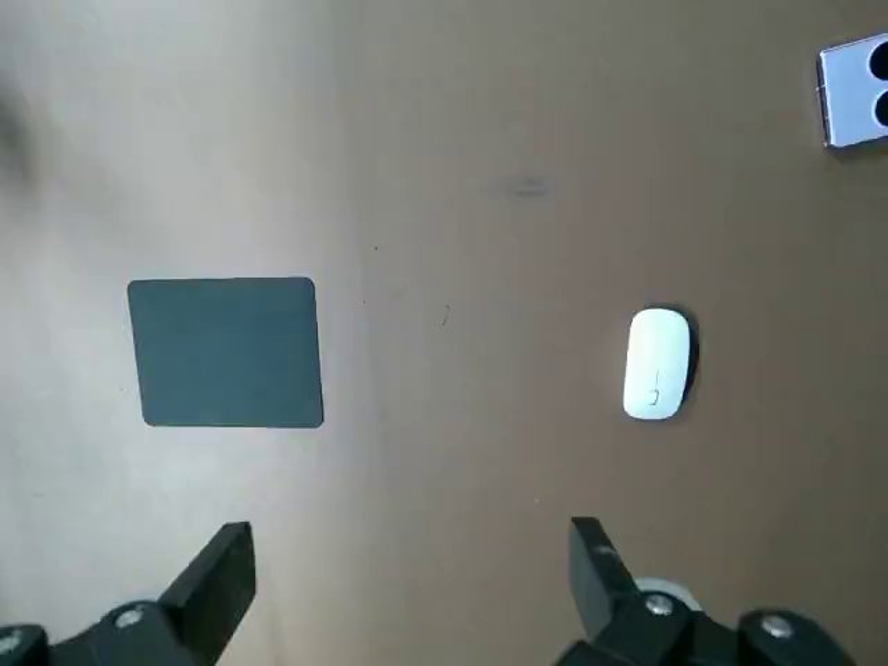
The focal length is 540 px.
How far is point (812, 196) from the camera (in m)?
0.499
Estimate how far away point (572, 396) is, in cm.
55.2
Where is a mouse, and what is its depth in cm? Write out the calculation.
Position in the image: (655, 361)
Opposite edges: (655, 419), (667, 306)
Size in the image = sqrt((667 - 655)^2 + (419 - 306)^2) = 114 px
Real size: about 11.3 cm
Distance from the camera = focal length * real size / size in the image = 540 * 11.3 / 114 = 53.5 cm
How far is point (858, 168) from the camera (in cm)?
49.2
